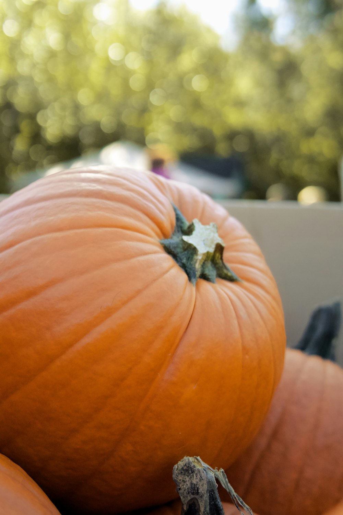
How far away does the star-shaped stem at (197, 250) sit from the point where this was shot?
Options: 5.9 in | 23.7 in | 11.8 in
23.7 in
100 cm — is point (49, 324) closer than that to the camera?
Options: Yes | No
Yes
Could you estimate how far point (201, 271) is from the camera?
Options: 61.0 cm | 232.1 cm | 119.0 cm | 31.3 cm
61.0 cm
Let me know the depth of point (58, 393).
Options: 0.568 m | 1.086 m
0.568 m
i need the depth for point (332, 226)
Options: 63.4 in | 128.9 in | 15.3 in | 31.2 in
31.2 in
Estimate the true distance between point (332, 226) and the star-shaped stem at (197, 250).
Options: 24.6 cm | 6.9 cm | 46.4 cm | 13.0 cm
24.6 cm
